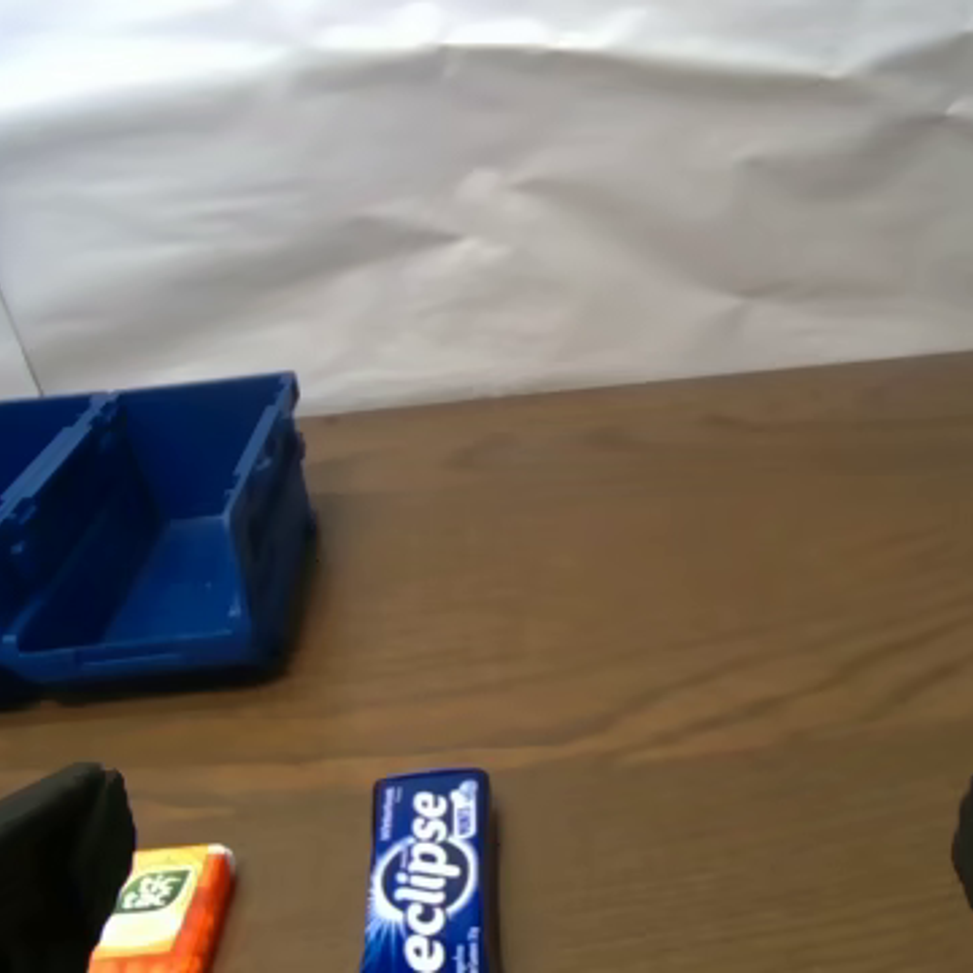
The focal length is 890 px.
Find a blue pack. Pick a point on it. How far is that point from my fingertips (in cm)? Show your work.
Where the fingertips would meet: pixel (557, 767), depth ≈ 9.9 cm
Blue pack: pixel (431, 877), depth ≈ 26.2 cm
Forward = object depth - fingertip depth = 26.2 - 9.9 = 16.3 cm
Right of the fingertips ≈ -3.7 cm
Down from the fingertips ≈ 8.3 cm
Total distance = sqrt(forward^2 + right^2 + down^2) = sqrt(16.3^2 + (-3.7)^2 + 8.3^2) = 18.7 cm
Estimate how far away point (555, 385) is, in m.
0.63
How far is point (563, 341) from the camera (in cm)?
61.6
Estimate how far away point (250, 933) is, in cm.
27.5
